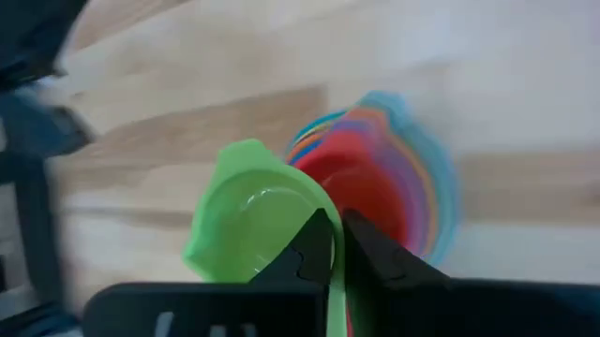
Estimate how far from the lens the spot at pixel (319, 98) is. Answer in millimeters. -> 200 mm
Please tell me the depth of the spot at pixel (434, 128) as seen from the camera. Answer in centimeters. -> 16.9 cm
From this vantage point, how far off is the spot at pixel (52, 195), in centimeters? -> 38.5 cm
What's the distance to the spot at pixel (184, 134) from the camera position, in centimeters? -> 26.3 cm
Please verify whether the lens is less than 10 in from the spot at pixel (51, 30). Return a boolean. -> True
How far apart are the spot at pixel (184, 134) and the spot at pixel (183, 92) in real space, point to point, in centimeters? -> 3.6 cm
